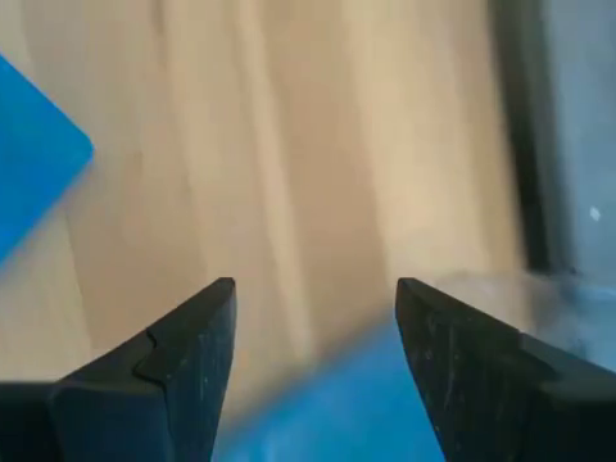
[request] Need to know if the spot at pixel (x=350, y=294) is further from the camera than the spot at pixel (x=422, y=345).
[reply] yes
[request] Find the depth of the spot at pixel (x=7, y=123). In millimeters, please. Just the number.
[reply] 132
[request] checking depth order, the spot at pixel (x=46, y=93) or the spot at pixel (x=429, y=32) nearer the camera?
[reply] spot at pixel (x=46, y=93)
[request] What is the depth value of the spot at pixel (x=186, y=231), in millimeters? Just the number.
[reply] 163
[request] How far away from the viewer does the spot at pixel (x=336, y=104) sit, in millimeters? Just the number.
[reply] 196
[request] Please give distance of the spot at pixel (x=350, y=294) from the spot at pixel (x=422, y=345). In millimeters, please. Just the number.
[reply] 110
[request] How distant is the spot at pixel (x=46, y=93) from the spot at pixel (x=186, y=231), in millimeters? Just the number.
[reply] 70
[request] If you measured straight from the spot at pixel (x=7, y=123) to the spot at pixel (x=429, y=32) with a ruler, what would you get, in millimeters? Just the number.
[reply] 199
